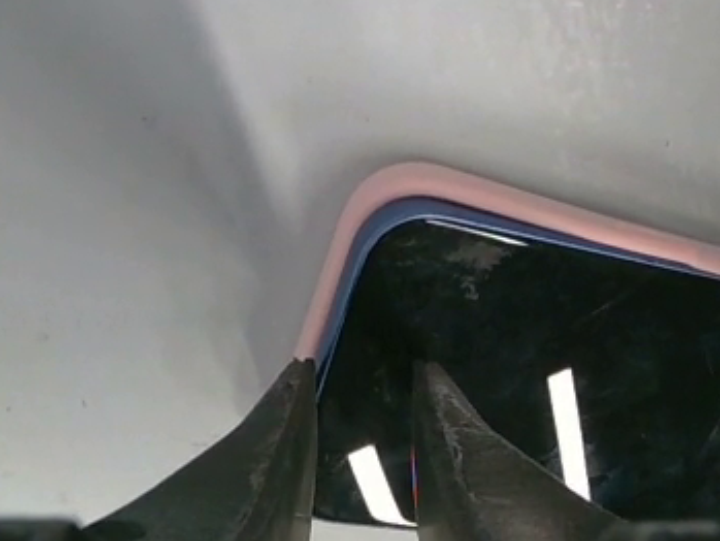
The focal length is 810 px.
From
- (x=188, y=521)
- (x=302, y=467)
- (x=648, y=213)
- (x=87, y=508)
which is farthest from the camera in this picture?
(x=87, y=508)

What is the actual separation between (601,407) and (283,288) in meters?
0.071

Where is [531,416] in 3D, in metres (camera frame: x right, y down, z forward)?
(0.036, 0.031, 0.168)

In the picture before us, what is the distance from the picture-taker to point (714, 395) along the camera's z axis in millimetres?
171

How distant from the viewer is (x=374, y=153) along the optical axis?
15.1cm

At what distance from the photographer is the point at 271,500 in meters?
0.084

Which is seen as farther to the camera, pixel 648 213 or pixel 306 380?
pixel 648 213

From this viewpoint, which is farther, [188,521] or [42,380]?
[42,380]

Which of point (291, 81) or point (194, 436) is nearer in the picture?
point (291, 81)

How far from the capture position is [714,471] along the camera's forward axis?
18.2 cm

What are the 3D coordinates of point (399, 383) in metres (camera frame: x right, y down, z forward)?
(0.008, 0.023, 0.161)

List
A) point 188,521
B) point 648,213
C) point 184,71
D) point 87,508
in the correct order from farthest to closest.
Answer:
point 87,508 → point 648,213 → point 184,71 → point 188,521

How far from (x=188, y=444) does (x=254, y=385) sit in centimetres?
2.2

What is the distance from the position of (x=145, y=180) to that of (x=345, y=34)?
45 millimetres

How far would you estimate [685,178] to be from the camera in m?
0.159

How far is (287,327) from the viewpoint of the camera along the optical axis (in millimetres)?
167

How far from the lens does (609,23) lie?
14.4 centimetres

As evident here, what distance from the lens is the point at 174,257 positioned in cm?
15.7

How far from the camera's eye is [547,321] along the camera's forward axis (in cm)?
15.7

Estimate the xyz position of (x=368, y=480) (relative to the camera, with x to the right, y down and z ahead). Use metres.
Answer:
(0.002, 0.045, 0.173)

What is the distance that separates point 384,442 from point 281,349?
0.095 ft

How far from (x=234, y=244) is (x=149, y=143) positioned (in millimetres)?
25

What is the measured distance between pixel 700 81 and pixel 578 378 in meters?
0.063
